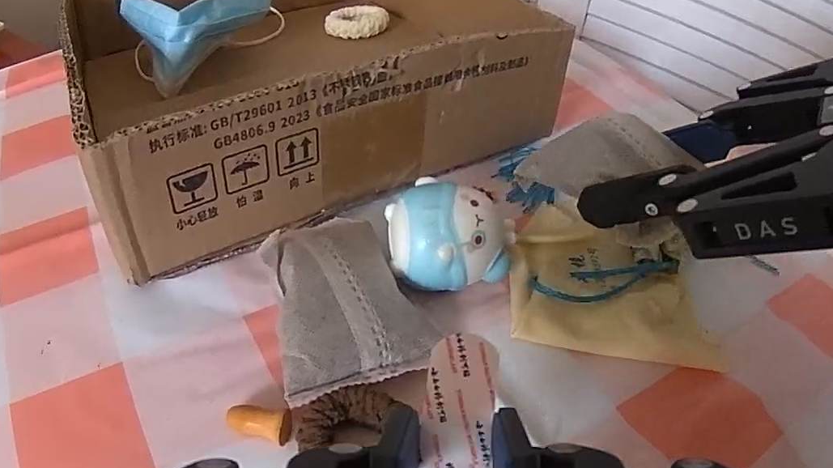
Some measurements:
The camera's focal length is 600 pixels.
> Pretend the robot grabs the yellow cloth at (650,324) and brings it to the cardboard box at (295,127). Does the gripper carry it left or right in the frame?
left
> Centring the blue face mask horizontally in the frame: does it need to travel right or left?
right
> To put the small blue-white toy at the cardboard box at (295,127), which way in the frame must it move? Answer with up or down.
up
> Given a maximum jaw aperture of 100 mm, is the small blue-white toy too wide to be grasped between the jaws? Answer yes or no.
no
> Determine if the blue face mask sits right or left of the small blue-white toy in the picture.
left
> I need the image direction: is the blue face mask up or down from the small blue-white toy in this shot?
up
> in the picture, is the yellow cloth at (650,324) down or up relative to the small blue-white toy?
down
